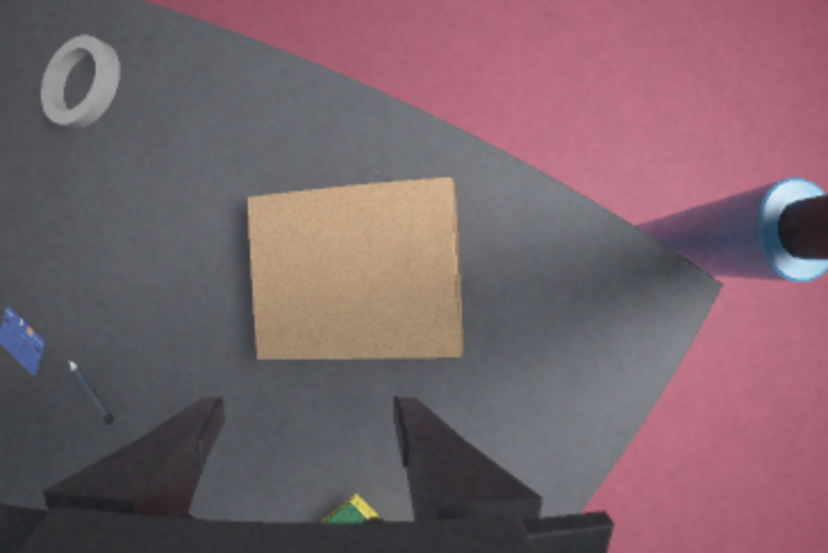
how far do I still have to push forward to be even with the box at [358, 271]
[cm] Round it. approximately 28 centimeters
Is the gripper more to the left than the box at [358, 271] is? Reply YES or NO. YES
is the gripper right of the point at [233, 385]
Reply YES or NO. YES
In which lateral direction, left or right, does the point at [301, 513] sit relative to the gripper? left
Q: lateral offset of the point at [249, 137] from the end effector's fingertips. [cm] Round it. left 8 centimeters
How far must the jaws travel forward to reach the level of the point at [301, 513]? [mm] approximately 295 millimeters
